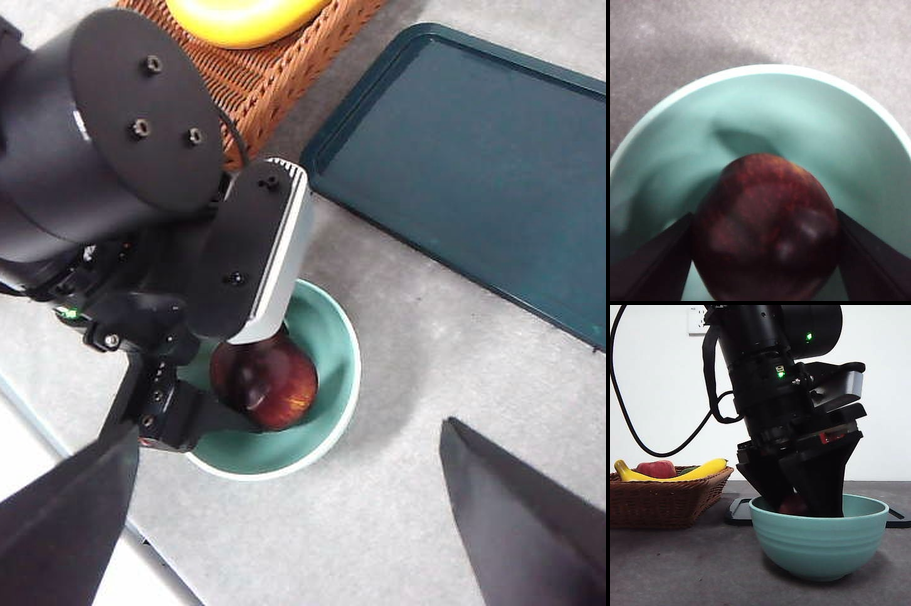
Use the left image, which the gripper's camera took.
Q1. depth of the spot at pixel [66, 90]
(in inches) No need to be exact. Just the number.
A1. 5

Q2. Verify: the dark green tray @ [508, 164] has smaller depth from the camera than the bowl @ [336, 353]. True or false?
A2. false

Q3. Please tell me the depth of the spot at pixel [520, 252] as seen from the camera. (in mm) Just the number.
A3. 361

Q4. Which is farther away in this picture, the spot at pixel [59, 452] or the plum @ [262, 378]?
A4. spot at pixel [59, 452]

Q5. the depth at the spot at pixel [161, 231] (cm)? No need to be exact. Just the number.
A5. 21

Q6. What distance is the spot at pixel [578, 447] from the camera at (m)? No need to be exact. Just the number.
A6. 0.31

